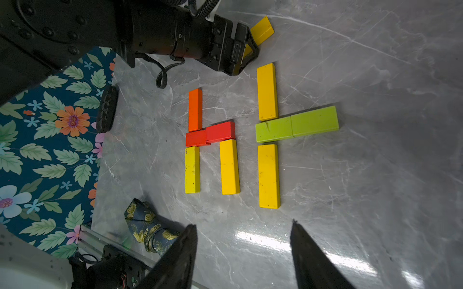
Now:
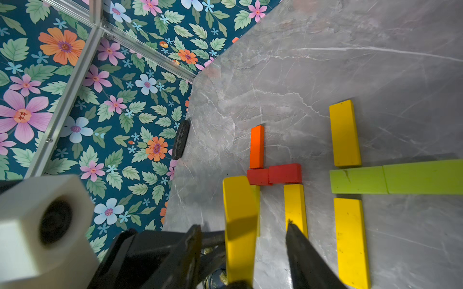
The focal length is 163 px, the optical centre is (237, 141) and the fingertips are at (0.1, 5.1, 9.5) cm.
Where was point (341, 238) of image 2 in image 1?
[262, 175]
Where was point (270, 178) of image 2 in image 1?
[208, 137]
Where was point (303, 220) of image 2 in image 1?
[235, 169]
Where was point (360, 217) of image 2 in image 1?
[275, 157]
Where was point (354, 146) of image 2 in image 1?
[273, 102]
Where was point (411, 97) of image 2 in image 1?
[312, 62]
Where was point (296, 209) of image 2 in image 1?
[229, 161]
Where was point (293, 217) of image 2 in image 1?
[227, 167]
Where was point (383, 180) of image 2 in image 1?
[290, 126]
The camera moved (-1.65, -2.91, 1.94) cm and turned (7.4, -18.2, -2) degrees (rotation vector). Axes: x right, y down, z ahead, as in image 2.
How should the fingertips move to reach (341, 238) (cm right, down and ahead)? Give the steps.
In image 1: (262, 175)
Lens distortion: small, but non-square pixels can throw off triangulation
Depth by eye ≈ 20.4 cm
Right of the camera ≈ 13.0 cm
Down from the camera ≈ 11.4 cm
From the fingertips = (right, down, depth) − fingertips = (13.0, 11.4, 20.4) − (0.1, 5.1, 9.5) = (12.9, 6.3, 10.9) cm
Between the fingers? no
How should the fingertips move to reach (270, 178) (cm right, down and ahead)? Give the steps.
In image 1: (208, 137)
Lens distortion: small, but non-square pixels can throw off triangulation
Depth by eye ≈ 30.4 cm
Right of the camera ≈ 6.1 cm
Down from the camera ≈ 6.5 cm
From the fingertips = (right, down, depth) − fingertips = (6.1, 6.5, 30.4) − (0.1, 5.1, 9.5) = (6.0, 1.4, 20.9) cm
Between the fingers? no
